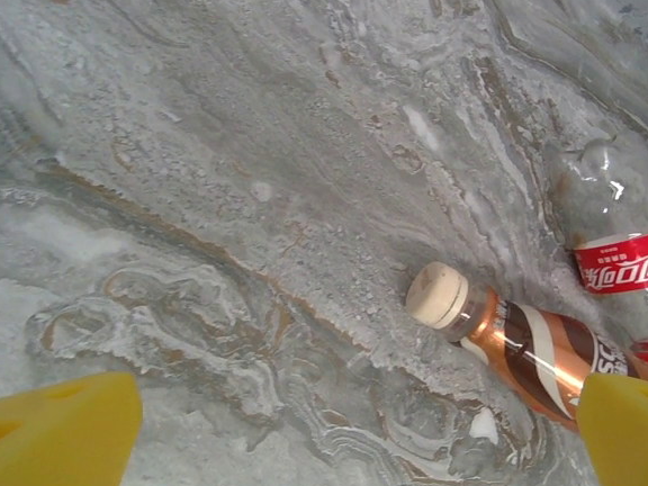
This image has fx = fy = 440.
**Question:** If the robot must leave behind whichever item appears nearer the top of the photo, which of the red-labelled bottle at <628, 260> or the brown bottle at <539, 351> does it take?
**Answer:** the brown bottle

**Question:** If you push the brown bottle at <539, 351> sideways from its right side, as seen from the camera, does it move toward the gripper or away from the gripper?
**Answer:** toward the gripper

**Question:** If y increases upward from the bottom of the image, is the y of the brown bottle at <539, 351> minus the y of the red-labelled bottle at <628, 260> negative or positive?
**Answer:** negative

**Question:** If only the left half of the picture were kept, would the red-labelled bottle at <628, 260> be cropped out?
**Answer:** yes

